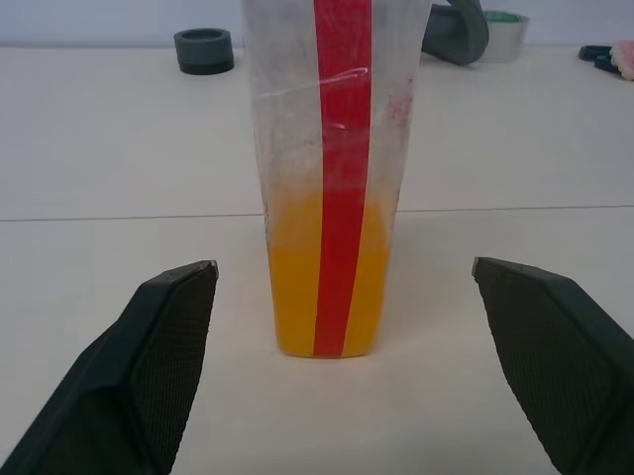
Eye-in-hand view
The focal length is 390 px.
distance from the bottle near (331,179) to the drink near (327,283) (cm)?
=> 3.8cm
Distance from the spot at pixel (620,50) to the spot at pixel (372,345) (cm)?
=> 50.9cm
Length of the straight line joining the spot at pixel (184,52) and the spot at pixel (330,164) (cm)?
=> 39.6cm
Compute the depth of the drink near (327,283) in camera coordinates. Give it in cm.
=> 13.0cm
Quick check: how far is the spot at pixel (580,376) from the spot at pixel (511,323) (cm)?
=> 2.2cm
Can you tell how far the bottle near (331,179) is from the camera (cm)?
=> 10.8cm
